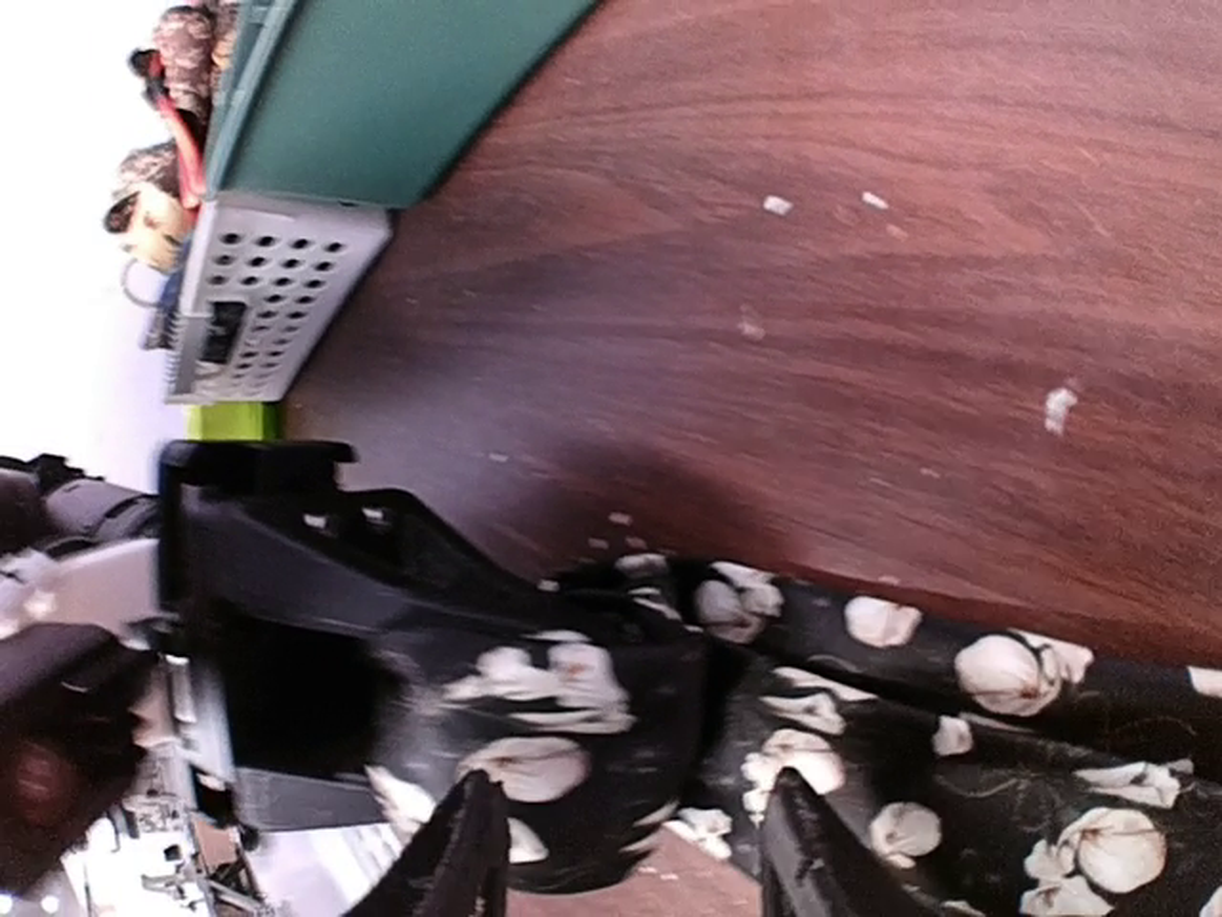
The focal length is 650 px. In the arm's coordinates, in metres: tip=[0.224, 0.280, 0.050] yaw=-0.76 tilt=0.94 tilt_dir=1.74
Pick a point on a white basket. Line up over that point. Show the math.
White basket: pixel (273, 262)
Where the gripper would land: (765, 743)
Gap right in the picture ≈ -0.200 m
Gap up in the picture ≈ 0.154 m
Picture right, in the arm's axes = (cos(yaw), sin(yaw)) = (cos(-0.76), sin(-0.76)) = (0.725, -0.689)
Picture up, in the arm's axes = (-sin(yaw), cos(yaw)) = (0.689, 0.725)
Move = gap right × picture right + gap up × picture up = -0.200 × (0.725, -0.689) + 0.154 × (0.689, 0.725) = (-0.039, 0.249) m
Goal = tip + move = (0.224, 0.280) + (-0.039, 0.249) = (0.185, 0.529) m
Length of the move = √((-0.039)² + 0.249²) = 0.252 m
Lined up before the move (within 0.02 m)? 0.252 ≥ 0.02, so no
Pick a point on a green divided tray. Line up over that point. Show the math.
Green divided tray: pixel (354, 100)
Where the gripper would land: (765, 743)
Gap right in the picture ≈ -0.095 m
Gap up in the picture ≈ 0.170 m
Picture right, in the arm's axes = (cos(yaw), sin(yaw)) = (cos(-0.76), sin(-0.76)) = (0.725, -0.689)
Picture up, in the arm's axes = (-sin(yaw), cos(yaw)) = (0.689, 0.725)
Move = gap right × picture right + gap up × picture up = -0.095 × (0.725, -0.689) + 0.170 × (0.689, 0.725) = (0.048, 0.189) m
Goal = tip + move = (0.224, 0.280) + (0.048, 0.189) = (0.272, 0.469) m
Length of the move = √(0.048² + 0.189²) = 0.195 m
Lined up before the move (within 0.02 m)? 0.195 ≥ 0.02, so no
